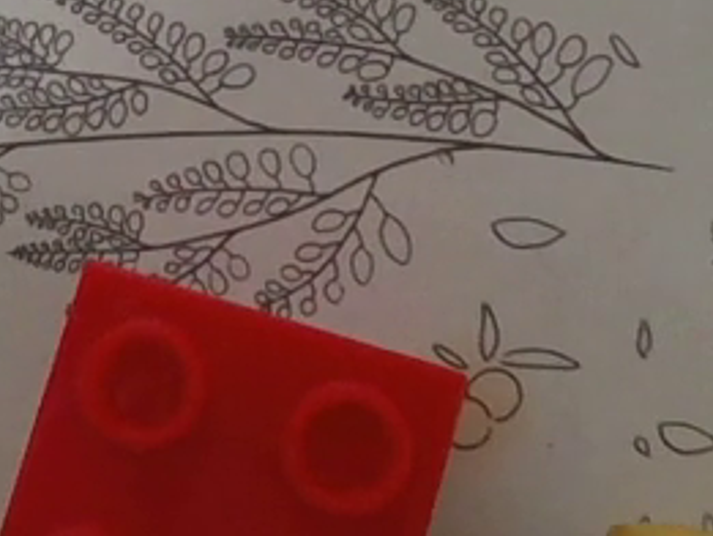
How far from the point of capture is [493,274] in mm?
104

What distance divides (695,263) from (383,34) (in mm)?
37

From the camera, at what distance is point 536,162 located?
0.10 m

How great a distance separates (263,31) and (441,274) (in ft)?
0.10

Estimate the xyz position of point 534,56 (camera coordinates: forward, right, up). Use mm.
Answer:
(106, 17, 21)

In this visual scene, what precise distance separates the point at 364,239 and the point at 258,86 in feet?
0.06

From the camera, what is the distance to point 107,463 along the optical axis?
8.2cm

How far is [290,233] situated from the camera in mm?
104

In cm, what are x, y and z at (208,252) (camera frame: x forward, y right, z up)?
(10.3, -1.4, 0.2)

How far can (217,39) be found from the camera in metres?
0.10

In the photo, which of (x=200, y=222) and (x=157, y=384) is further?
(x=200, y=222)

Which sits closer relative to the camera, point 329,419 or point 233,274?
point 329,419

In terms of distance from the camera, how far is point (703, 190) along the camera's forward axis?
106mm

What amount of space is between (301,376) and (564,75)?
1.69 inches

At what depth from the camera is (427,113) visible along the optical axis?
0.10m

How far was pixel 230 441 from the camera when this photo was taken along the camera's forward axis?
0.271 ft

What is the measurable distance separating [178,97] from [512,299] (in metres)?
0.04

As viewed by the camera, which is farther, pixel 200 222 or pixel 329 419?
pixel 200 222

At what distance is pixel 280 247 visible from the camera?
10.4cm

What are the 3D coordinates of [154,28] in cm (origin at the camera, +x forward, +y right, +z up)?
(10.4, -2.0, 2.4)
